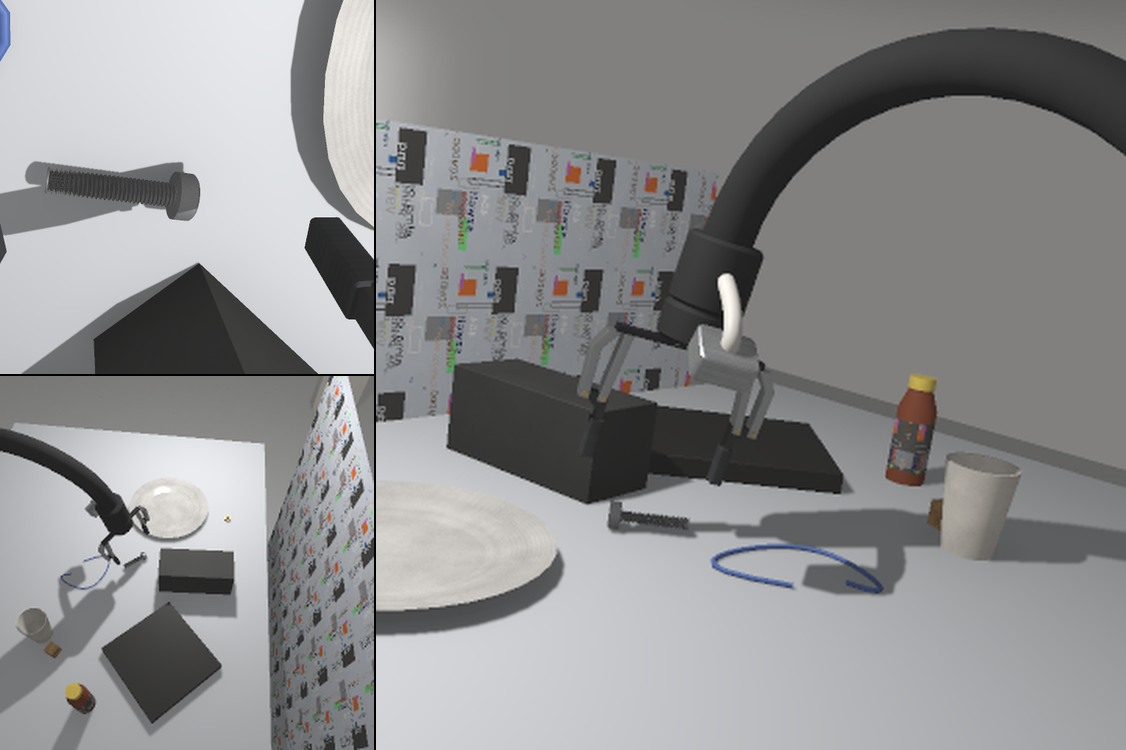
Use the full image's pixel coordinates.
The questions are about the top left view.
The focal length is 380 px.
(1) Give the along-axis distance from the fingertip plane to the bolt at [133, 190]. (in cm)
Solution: The bolt at [133, 190] is 4.3 cm ahead.
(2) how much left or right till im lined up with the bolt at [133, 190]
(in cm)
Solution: 1.0 cm to the left to line up with the bolt at [133, 190].
